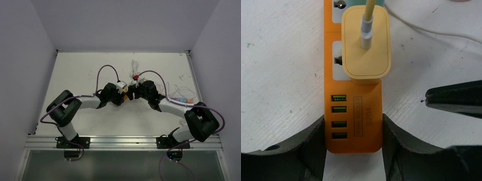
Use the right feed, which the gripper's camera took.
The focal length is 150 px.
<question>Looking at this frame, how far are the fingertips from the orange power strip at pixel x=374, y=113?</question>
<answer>2.9 centimetres.</answer>
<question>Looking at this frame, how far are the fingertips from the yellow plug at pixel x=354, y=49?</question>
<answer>8.0 centimetres.</answer>
